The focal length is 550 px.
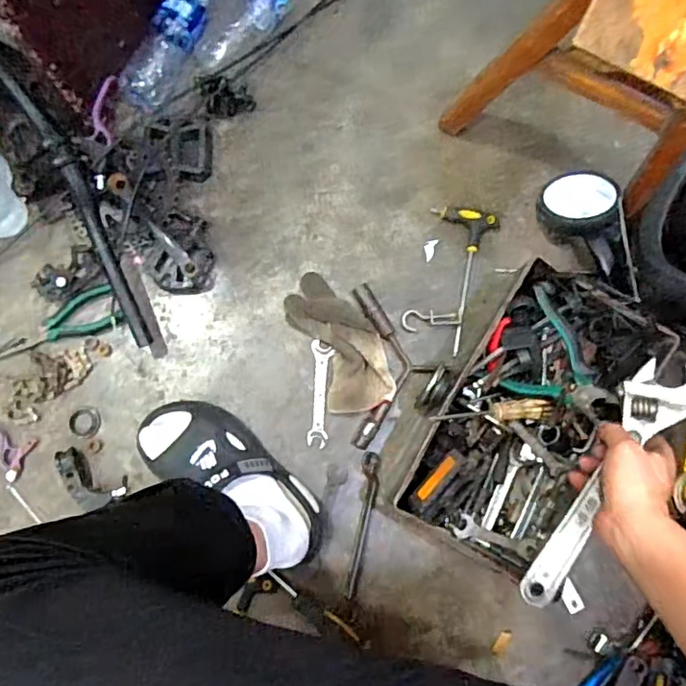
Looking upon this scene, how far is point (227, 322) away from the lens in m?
0.77

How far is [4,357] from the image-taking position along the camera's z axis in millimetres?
746

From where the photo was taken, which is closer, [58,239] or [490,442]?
[490,442]

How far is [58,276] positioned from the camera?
72.7 centimetres

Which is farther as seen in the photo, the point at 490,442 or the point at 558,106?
the point at 558,106

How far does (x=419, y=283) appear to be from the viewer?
0.78 metres

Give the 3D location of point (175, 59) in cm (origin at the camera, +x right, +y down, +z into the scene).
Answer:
(-24.1, -40.8, 79.3)

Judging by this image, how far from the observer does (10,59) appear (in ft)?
2.38

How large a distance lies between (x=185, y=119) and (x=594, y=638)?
89.8 centimetres

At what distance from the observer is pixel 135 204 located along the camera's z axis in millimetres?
747

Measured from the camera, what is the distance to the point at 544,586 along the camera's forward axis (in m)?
0.54

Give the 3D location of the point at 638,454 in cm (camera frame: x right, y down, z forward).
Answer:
(27.3, 10.3, 50.9)

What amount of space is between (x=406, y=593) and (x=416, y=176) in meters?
0.58

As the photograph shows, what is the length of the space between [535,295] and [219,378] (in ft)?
1.40

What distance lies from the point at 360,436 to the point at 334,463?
0.05 metres

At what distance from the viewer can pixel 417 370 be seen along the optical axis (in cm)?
74.7

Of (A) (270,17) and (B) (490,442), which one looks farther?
(A) (270,17)

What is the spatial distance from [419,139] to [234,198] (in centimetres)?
28.2

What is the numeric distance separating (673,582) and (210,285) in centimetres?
61.8

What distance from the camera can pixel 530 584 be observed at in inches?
21.53

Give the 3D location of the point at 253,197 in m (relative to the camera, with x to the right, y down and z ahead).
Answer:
(-0.130, -0.210, 0.795)
